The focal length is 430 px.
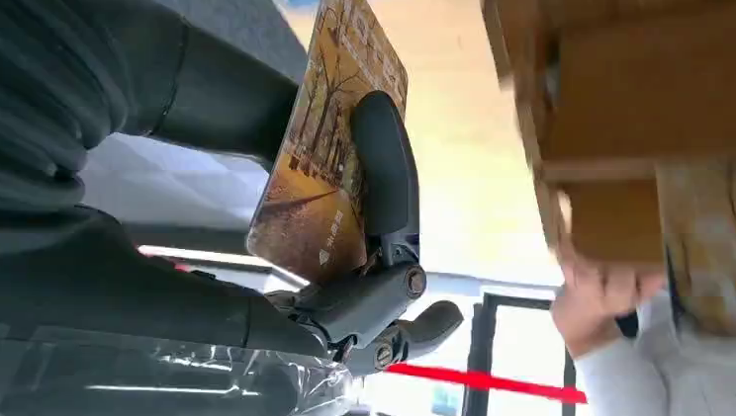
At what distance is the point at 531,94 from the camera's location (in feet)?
0.387

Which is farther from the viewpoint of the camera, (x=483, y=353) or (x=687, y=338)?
(x=483, y=353)

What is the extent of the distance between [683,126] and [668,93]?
0.012 meters

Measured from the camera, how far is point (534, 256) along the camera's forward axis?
547mm

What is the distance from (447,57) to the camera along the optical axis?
254 millimetres

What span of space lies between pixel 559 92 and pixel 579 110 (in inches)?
0.41

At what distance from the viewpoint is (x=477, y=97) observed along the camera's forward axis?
11.09 inches

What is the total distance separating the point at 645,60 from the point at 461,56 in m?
0.138

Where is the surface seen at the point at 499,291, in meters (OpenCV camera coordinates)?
(1.043, 0.668, 3.367)

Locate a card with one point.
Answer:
(323,173)

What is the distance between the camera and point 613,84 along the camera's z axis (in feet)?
0.406

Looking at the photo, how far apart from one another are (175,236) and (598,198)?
310.5 cm

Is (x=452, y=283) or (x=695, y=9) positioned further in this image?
(x=452, y=283)

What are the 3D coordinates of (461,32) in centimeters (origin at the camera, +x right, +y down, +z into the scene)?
(5.2, -9.7, 23.3)

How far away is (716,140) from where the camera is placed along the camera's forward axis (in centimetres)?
10.2

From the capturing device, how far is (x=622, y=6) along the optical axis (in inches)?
5.12

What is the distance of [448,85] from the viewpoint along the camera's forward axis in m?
0.277
